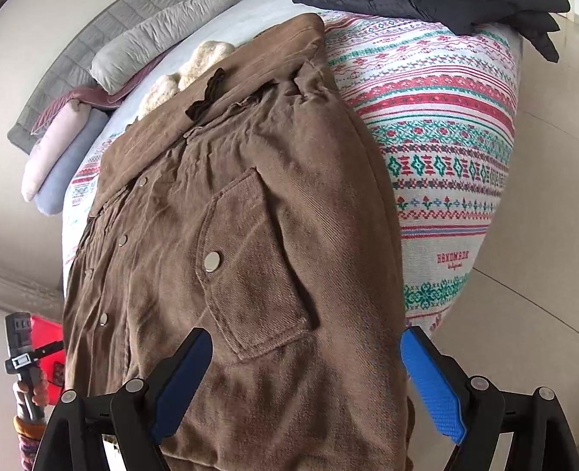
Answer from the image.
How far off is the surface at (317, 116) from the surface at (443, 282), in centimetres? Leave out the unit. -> 16.5
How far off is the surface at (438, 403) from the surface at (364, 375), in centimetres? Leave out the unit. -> 6.2
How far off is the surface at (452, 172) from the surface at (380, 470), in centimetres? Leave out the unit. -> 21.1
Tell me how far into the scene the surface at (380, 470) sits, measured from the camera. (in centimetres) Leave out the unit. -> 9.7
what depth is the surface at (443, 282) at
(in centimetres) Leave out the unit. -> 16.4
